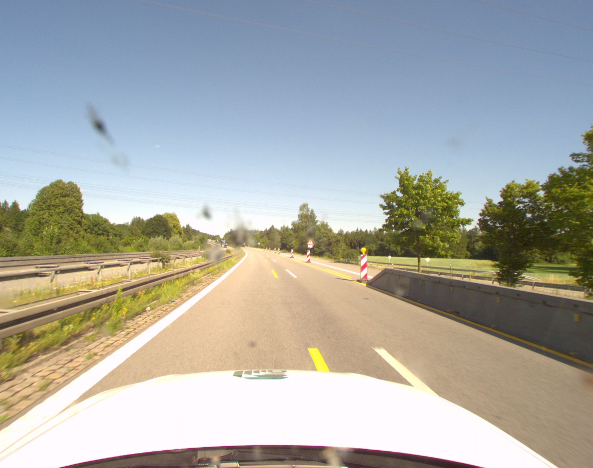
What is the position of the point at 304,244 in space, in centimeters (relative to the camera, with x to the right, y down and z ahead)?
(118, 235, 7007)

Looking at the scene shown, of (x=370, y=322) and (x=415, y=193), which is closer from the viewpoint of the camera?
(x=370, y=322)

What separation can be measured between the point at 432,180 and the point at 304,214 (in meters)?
54.4

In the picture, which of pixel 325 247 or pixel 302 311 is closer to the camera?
pixel 302 311

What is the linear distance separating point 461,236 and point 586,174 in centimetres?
1249

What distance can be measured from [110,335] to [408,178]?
24.1 meters

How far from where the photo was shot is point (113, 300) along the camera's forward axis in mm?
6460

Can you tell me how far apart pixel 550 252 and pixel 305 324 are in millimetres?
16695

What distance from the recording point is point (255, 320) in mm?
6515

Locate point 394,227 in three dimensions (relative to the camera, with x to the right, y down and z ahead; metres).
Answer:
(7.86, -0.51, 28.29)

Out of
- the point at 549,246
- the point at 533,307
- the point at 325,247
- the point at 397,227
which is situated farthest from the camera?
the point at 325,247

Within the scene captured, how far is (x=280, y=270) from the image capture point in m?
20.0

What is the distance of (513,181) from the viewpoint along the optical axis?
59.7 ft

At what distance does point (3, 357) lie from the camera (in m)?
3.48

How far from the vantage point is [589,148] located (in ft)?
47.8

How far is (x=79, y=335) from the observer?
198 inches

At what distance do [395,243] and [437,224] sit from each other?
3.43 meters

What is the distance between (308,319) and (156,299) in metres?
4.47

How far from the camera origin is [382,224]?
28.2m

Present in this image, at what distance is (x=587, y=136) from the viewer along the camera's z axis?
1396cm

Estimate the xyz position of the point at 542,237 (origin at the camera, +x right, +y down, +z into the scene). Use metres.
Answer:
(11.08, 0.20, 16.59)

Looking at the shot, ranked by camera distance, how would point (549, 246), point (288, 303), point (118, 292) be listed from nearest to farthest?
point (118, 292) → point (288, 303) → point (549, 246)

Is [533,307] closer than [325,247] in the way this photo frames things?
Yes
